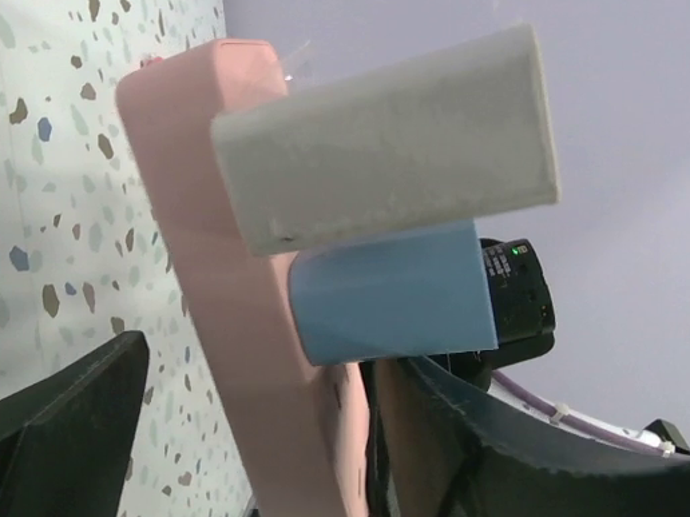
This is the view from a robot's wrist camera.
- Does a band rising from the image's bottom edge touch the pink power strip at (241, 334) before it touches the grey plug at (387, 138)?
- yes
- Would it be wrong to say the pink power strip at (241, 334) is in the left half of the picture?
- no
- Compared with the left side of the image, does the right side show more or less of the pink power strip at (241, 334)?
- less
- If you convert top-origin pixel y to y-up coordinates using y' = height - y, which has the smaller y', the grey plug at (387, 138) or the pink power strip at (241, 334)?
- the pink power strip
